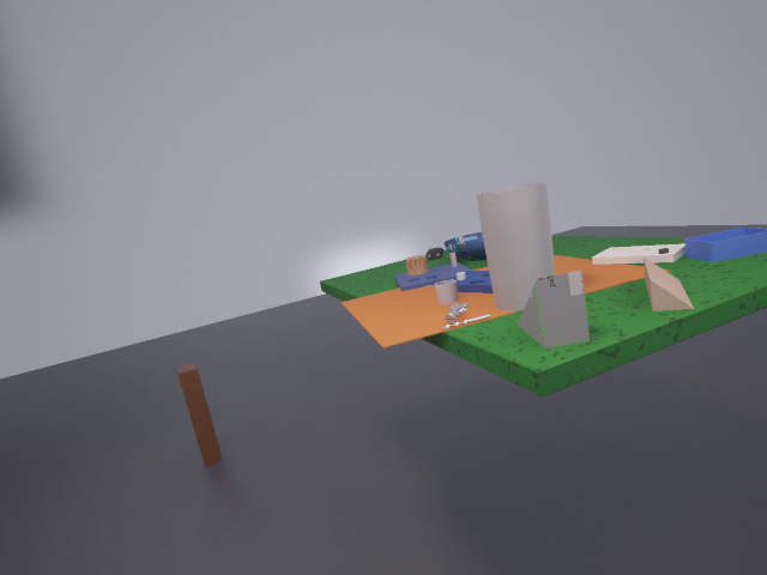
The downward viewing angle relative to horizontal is 11°.
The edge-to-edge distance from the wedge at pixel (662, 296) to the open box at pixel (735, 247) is 0.103 meters.
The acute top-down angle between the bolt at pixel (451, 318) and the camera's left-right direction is 58°.
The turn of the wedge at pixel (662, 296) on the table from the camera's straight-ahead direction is 27°.
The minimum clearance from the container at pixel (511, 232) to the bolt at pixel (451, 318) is 0.040 meters.
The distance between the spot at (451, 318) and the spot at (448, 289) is 0.115 meters.
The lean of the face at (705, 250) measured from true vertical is 0°.
